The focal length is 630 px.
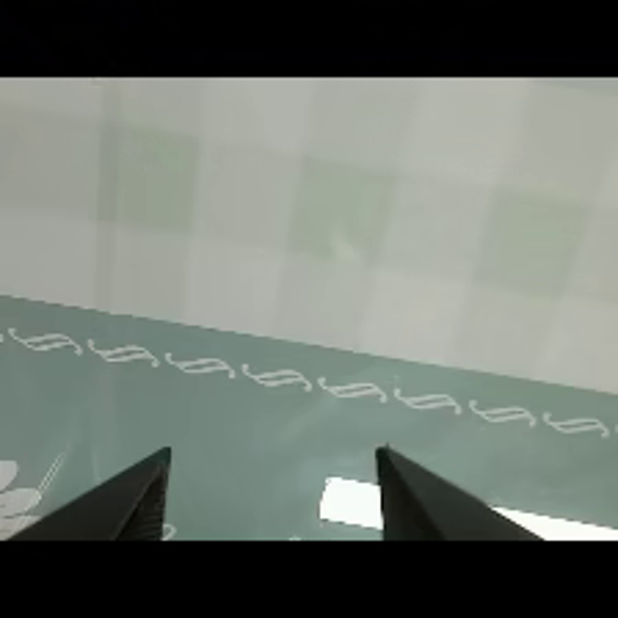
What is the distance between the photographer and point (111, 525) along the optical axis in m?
0.141

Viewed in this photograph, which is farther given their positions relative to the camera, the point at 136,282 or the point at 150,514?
the point at 136,282

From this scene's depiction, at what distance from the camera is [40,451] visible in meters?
0.319

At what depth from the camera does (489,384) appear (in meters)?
0.297

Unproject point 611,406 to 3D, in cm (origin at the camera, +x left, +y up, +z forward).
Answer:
(-16.2, -3.0, 30.1)

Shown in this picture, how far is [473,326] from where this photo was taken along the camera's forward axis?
0.285 meters

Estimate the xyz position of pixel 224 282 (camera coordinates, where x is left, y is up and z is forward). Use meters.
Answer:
(0.019, 0.027, 0.280)

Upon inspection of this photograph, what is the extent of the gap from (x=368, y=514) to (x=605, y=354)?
0.138 metres

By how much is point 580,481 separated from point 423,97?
0.671ft

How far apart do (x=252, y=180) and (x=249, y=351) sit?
78 mm

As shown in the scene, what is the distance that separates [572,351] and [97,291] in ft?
0.712

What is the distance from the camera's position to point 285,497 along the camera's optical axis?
326 mm

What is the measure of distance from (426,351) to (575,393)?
7.5 centimetres

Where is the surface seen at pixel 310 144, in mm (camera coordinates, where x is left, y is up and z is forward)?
(-17, 80, 253)

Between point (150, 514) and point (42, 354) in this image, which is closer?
point (150, 514)

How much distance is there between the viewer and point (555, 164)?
254mm

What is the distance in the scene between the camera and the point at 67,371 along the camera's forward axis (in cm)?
30.0

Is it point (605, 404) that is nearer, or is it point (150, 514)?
point (150, 514)

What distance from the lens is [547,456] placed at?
313mm

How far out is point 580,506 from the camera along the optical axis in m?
0.325

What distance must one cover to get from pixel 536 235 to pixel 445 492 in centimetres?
15.0
